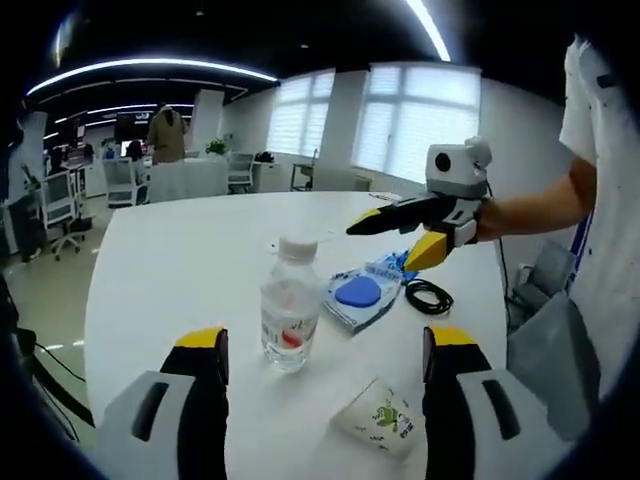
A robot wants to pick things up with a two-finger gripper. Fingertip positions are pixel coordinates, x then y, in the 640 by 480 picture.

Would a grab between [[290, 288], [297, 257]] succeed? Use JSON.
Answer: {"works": true}

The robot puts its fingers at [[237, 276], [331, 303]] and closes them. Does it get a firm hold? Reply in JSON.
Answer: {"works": false, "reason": "misses"}

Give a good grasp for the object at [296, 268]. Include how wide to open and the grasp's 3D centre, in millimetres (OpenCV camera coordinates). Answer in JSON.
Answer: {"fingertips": [[251, 267], [336, 279]], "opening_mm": 74, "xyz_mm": [-27, 31, 177]}

